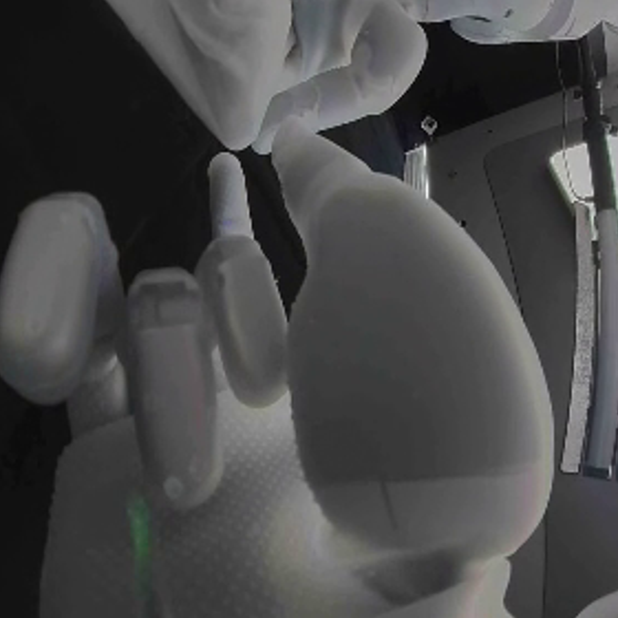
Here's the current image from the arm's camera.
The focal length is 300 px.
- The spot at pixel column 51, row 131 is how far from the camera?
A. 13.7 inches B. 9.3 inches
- A
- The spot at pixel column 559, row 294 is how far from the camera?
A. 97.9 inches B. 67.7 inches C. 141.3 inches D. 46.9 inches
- D
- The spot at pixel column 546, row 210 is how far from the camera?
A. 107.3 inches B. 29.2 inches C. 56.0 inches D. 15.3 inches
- C
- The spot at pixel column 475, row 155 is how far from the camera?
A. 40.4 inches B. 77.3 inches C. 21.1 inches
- B
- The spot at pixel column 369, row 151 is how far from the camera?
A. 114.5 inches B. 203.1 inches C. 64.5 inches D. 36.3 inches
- C
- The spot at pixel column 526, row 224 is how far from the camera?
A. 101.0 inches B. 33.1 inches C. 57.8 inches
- C
